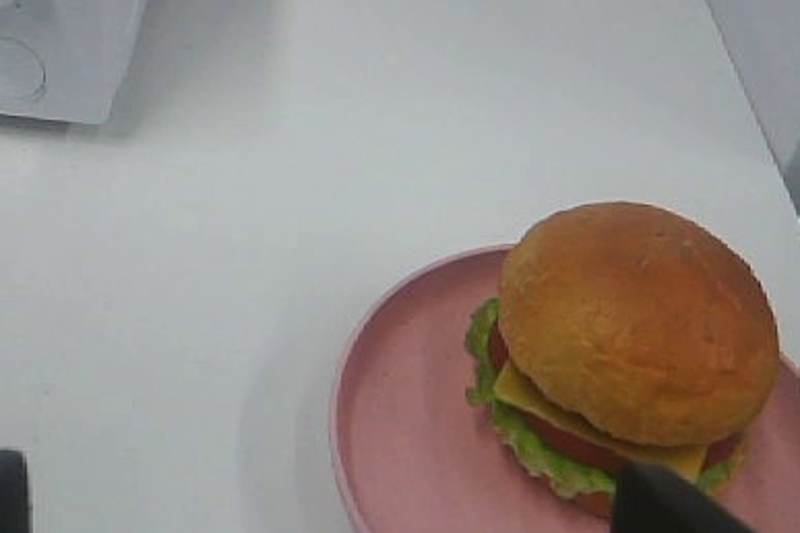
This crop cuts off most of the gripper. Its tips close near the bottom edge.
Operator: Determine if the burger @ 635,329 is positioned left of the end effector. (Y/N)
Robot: N.
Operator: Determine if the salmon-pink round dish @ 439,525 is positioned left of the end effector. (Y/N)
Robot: N.
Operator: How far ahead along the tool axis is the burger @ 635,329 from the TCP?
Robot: About 0.213 metres.
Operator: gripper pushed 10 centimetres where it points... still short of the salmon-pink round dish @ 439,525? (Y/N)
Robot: Y.
